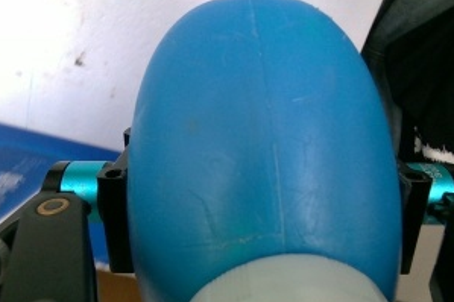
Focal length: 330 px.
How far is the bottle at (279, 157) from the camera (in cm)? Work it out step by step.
Real size ≈ 5.9 cm
Opposite edges: (129, 157), (394, 157)
Size in pixels = 394 - 129 = 265 px
Depth = focal length * real size / size in pixels = 330 * 5.9 / 265 = 7.3 cm
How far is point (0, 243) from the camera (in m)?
0.070
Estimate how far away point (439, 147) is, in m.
0.399
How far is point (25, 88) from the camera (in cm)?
31.2
